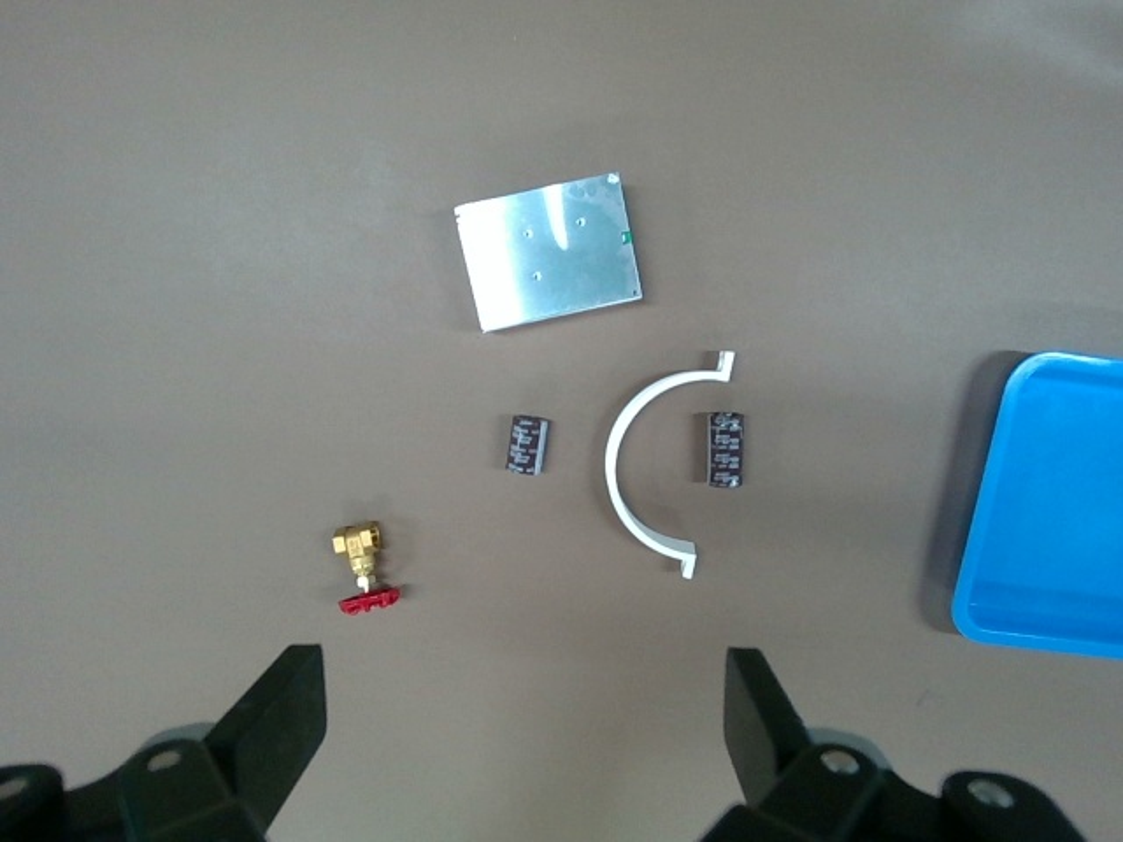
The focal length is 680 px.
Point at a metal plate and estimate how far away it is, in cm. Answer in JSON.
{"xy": [548, 249], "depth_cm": 52.9}
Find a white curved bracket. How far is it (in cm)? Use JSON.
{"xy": [676, 548], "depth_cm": 59.2}
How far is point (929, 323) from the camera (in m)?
0.584
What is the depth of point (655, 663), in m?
0.633
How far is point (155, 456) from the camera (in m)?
0.590
